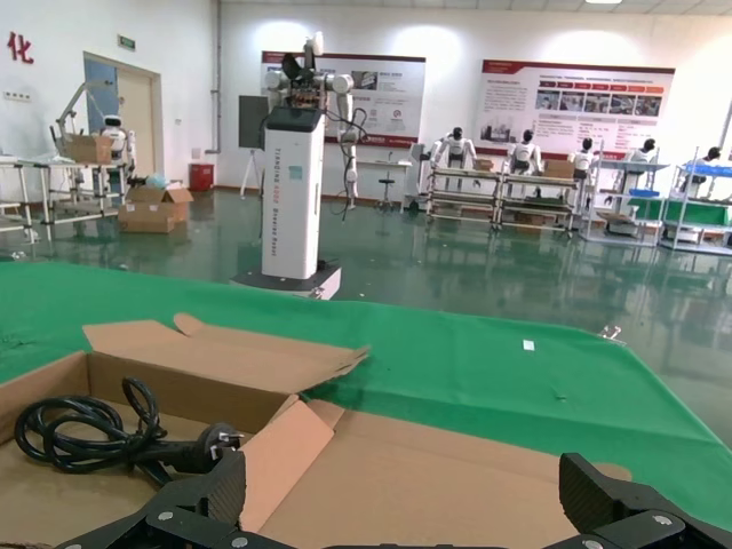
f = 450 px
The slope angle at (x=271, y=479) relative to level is 55 degrees.
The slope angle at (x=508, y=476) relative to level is 6 degrees.
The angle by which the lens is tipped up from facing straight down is 73 degrees.
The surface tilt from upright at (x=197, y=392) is 9 degrees.
